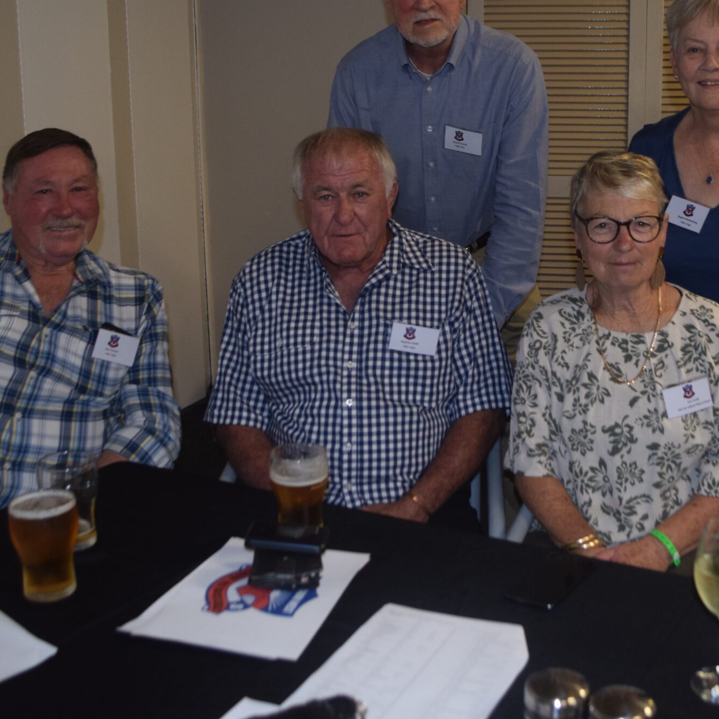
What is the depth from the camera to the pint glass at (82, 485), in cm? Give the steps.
Edges: (75, 451), (75, 550)
Real size parallel to the image plane ≈ 16.0 cm
Size in pixels = 550 - 451 = 99 px
Focal length ≈ 910 px
Distance = focal length × real size / size in pixels = 910 × 16.0 / 99 = 147.1 cm
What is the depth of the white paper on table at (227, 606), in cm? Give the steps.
Edges: (118, 629), (368, 556)
Real size parallel to the image plane ≈ 36.6 cm
Size in pixels = √((368 - 118)² + (629 - 556)²) = 260 px
Distance = focal length × real size / size in pixels = 910 × 36.6 / 260 = 128.1 cm
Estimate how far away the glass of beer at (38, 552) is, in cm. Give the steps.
Edges: (42, 490), (47, 602)
Real size parallel to the image plane ≈ 16.4 cm
Size in pixels = √((47 - 42)² + (602 - 490)²) = 112 px
Distance = focal length × real size / size in pixels = 910 × 16.4 / 112 = 133.2 cm
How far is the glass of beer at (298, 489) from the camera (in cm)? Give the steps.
Edges: (298, 442), (298, 537)
Real size parallel to the image plane ≈ 15.7 cm
Size in pixels = 537 - 442 = 95 px
Distance = focal length × real size / size in pixels = 910 × 15.7 / 95 = 150.4 cm
